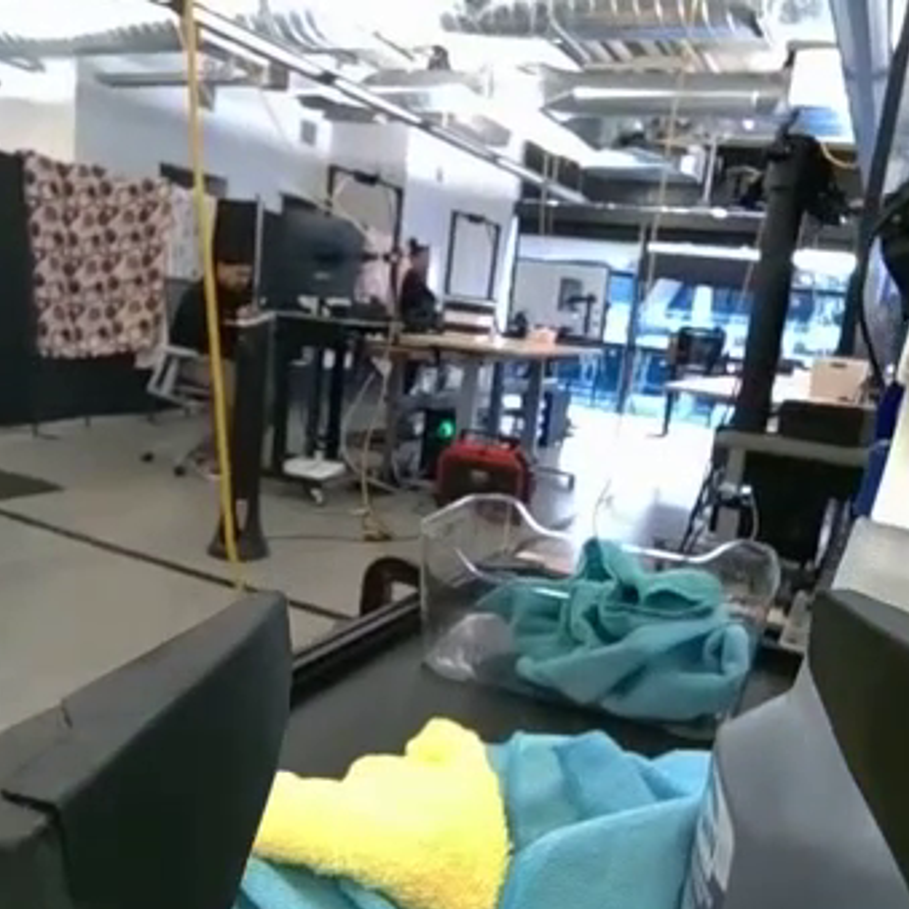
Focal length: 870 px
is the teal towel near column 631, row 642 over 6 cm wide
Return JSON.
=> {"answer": true}
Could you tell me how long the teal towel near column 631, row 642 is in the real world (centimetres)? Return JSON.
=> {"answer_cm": 18.9}
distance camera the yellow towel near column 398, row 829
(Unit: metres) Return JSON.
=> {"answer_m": 0.330}
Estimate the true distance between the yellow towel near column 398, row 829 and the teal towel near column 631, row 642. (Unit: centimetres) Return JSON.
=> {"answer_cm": 31.3}
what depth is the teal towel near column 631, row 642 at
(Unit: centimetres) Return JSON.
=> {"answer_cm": 60.9}
